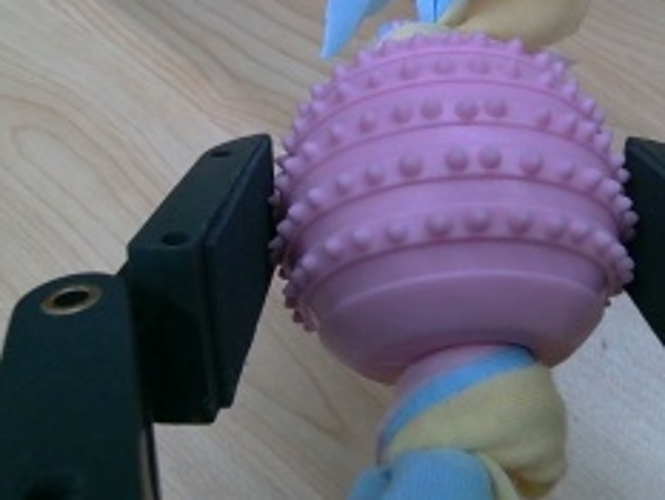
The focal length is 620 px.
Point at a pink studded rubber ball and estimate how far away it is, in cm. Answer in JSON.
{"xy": [458, 224], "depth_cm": 7.6}
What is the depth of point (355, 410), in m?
0.16
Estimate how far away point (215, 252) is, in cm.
7.2
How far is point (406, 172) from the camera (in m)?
0.08
